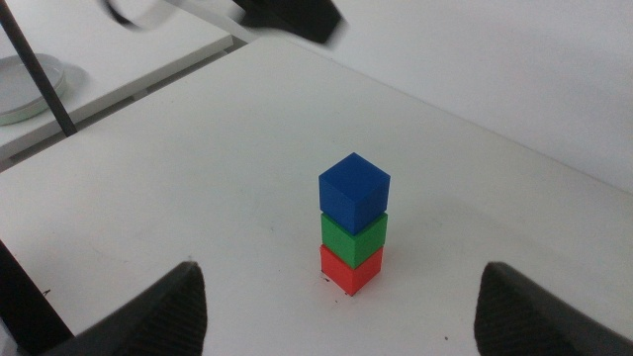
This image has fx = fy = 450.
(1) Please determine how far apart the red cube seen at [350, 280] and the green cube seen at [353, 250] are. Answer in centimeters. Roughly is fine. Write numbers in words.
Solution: Six centimetres
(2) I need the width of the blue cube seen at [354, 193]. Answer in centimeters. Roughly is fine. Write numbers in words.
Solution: Seven centimetres
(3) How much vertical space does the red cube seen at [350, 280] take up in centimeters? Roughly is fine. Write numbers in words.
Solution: Five centimetres
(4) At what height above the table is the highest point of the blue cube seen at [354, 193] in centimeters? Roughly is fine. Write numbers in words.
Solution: Fifteen centimetres
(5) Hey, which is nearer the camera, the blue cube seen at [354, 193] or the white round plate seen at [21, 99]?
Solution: The blue cube
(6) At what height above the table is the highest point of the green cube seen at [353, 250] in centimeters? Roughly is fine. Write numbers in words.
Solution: Ten centimetres
